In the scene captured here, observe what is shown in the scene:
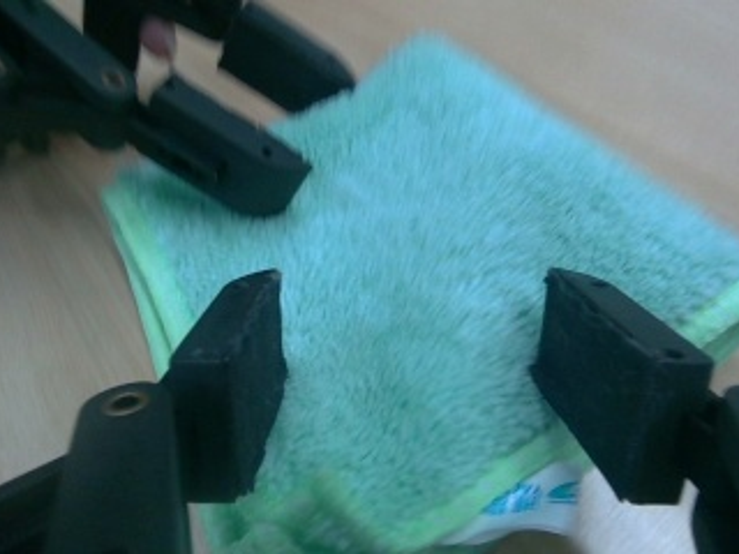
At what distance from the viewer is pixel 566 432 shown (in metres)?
0.084

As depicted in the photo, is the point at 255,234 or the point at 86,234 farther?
the point at 86,234

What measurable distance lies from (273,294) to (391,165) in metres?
0.063

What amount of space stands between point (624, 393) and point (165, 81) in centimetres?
11.3

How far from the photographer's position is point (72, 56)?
107mm

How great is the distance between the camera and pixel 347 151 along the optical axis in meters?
0.143

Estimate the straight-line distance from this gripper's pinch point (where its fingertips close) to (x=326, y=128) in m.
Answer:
0.065

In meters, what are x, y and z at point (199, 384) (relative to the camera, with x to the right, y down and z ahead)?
(-0.022, 0.014, 0.065)

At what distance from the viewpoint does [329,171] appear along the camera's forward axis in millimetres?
140

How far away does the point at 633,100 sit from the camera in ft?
0.572

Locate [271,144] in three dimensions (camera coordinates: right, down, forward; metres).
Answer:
(-0.024, -0.033, 0.123)

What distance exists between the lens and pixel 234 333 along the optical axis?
71 mm

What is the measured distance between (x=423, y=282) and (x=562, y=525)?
49 mm

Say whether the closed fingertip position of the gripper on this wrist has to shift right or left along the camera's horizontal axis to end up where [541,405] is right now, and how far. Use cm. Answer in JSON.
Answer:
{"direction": "right", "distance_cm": 2.1}

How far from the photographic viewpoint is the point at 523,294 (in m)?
0.096

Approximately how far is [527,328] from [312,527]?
0.050 metres

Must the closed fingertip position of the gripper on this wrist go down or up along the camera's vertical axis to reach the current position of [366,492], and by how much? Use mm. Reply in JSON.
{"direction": "down", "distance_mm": 28}

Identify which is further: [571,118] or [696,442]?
[571,118]

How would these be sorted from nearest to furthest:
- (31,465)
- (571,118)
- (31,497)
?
(31,497) < (31,465) < (571,118)

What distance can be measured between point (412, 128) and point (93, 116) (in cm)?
8.0

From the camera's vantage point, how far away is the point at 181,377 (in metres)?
0.065

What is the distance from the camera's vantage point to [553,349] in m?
0.085

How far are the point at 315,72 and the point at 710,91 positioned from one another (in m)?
0.136

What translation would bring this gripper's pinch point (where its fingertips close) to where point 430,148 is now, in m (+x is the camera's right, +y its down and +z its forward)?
(0.008, -0.041, 0.025)

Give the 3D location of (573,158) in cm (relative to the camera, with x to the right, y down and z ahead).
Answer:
(4.7, -2.8, 11.6)

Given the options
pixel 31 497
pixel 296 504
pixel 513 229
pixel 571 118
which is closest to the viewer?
pixel 31 497

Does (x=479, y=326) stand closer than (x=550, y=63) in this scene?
Yes
